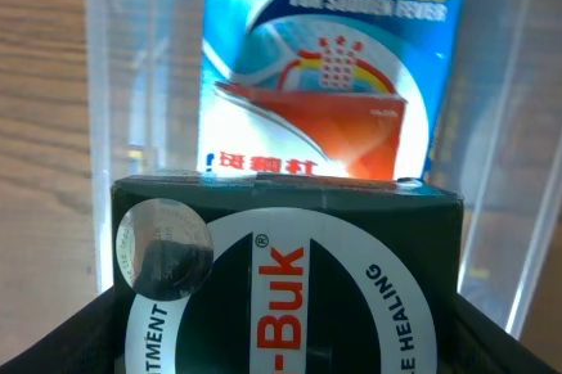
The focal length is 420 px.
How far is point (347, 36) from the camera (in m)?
0.17
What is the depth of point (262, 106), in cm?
17.2
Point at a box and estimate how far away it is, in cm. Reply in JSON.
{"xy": [288, 271], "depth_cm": 7.1}
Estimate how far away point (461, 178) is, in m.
0.22
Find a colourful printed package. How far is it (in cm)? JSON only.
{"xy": [331, 36], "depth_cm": 17.0}
